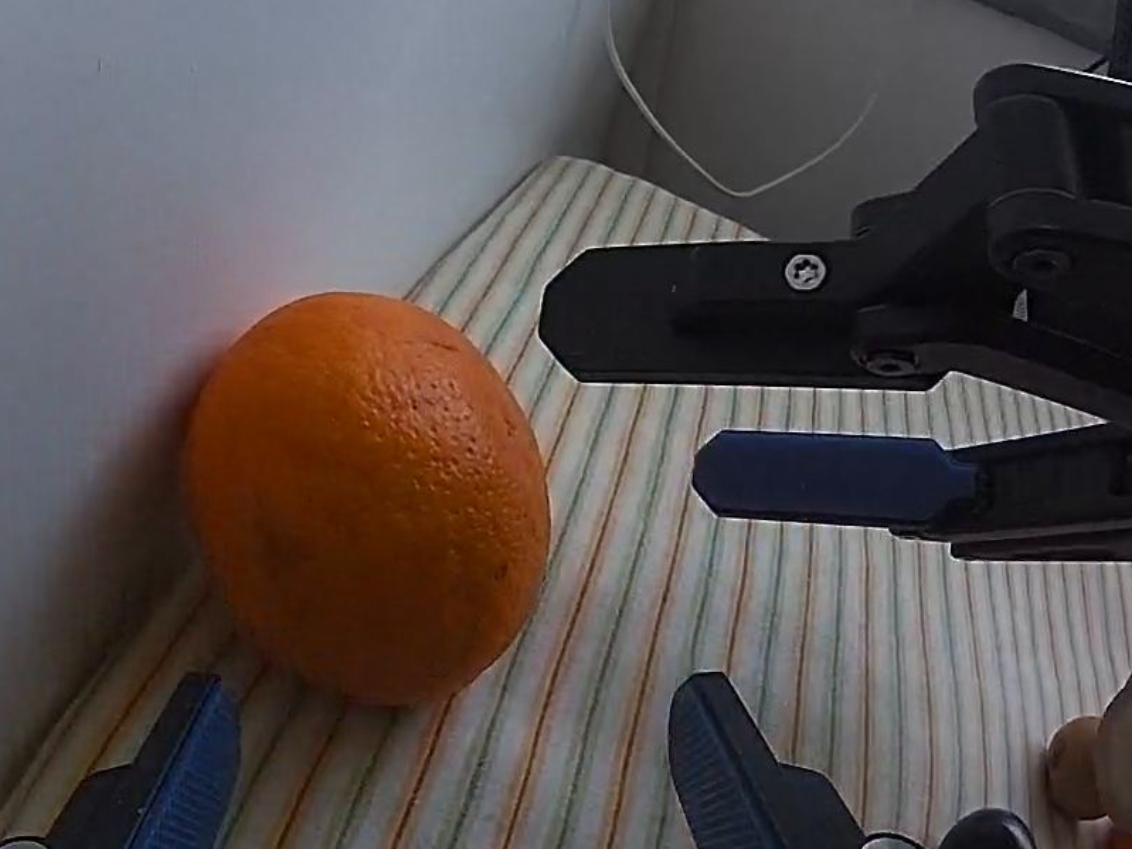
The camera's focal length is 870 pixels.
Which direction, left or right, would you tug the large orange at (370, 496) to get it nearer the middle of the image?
right
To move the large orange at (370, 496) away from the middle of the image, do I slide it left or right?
left
